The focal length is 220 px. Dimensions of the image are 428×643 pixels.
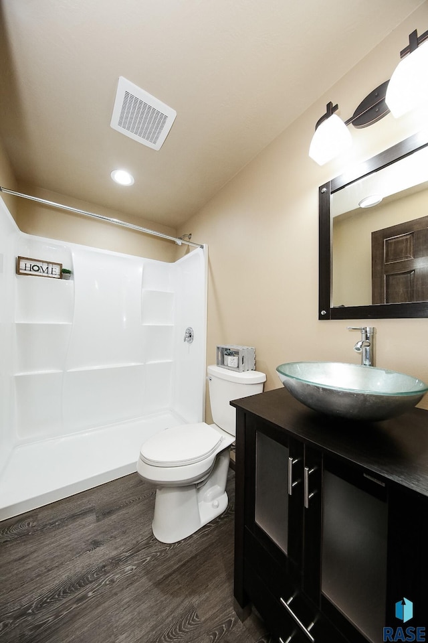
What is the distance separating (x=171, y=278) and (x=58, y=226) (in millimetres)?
1181

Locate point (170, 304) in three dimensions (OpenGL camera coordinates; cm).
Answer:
(-52, 21, -268)

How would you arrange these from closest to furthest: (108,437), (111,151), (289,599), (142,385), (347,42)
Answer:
1. (289,599)
2. (347,42)
3. (111,151)
4. (108,437)
5. (142,385)

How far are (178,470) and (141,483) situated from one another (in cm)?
72

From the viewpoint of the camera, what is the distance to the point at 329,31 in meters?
0.90

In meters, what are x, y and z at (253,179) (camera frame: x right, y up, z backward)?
(0.28, 1.01, -1.57)

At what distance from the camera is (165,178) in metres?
1.80

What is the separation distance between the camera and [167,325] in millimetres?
2646

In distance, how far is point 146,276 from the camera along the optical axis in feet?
8.23

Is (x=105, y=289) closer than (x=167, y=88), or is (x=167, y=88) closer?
(x=167, y=88)

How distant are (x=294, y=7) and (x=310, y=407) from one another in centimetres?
145

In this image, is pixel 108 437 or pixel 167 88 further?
pixel 108 437

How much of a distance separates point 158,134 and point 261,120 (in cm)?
63

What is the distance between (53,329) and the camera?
2037mm

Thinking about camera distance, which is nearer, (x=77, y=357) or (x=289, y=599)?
(x=289, y=599)

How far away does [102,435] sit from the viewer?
2.07 metres

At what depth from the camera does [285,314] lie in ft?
4.30

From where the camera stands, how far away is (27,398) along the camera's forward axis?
6.24 ft

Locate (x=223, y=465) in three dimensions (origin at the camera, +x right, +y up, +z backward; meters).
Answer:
(0.06, -0.92, -1.41)

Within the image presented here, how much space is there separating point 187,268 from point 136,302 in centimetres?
68

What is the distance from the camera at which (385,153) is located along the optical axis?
2.92 ft

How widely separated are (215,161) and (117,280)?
4.76 ft

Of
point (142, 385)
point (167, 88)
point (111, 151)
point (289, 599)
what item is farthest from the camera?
point (142, 385)
